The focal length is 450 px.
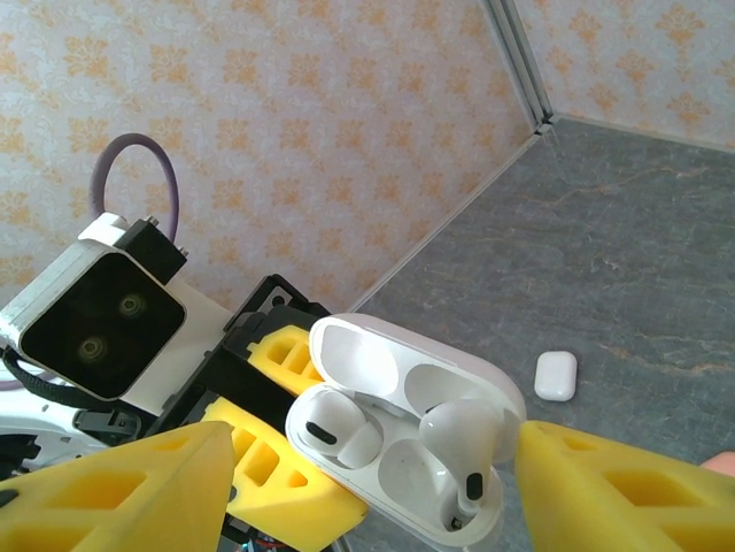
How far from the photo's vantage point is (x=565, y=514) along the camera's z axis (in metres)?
0.07

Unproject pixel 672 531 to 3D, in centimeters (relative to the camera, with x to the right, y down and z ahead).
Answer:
(3.8, 3.3, 5.6)

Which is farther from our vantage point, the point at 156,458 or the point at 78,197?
the point at 78,197

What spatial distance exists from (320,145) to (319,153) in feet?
0.04

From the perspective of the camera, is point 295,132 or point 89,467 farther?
point 295,132

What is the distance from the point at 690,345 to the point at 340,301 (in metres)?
0.58

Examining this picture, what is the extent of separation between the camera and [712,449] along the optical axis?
1.344 ft

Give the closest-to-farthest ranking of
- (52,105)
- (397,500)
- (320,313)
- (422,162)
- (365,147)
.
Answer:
(397,500) → (320,313) → (52,105) → (365,147) → (422,162)

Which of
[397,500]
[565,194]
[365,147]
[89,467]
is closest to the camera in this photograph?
[89,467]

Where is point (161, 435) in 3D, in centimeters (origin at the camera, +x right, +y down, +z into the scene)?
(-3.9, 3.0, 8.2)

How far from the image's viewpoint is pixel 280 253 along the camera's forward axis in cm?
78.8

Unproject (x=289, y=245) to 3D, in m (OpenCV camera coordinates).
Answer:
(-0.144, -0.047, 0.789)

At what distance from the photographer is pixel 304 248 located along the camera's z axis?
2.637 ft

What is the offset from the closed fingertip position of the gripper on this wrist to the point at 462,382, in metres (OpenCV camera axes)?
(0.019, -0.011, 0.006)

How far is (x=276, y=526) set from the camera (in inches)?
4.94

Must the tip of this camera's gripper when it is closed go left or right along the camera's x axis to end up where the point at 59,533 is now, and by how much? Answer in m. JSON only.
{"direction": "left", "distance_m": 0.041}

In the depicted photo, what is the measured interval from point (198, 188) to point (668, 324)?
2.136ft

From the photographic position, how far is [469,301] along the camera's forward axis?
675mm

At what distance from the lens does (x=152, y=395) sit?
17.9 centimetres

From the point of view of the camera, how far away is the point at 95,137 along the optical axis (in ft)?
1.95

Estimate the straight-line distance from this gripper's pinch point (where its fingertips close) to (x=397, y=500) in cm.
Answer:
2.4

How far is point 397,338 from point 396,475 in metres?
0.03

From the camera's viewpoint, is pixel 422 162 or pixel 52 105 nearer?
pixel 52 105

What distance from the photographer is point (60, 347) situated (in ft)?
0.46

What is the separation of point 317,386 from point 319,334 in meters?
0.01

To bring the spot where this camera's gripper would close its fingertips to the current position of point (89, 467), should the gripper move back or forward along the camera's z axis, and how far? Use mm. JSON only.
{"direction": "back", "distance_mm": 23}
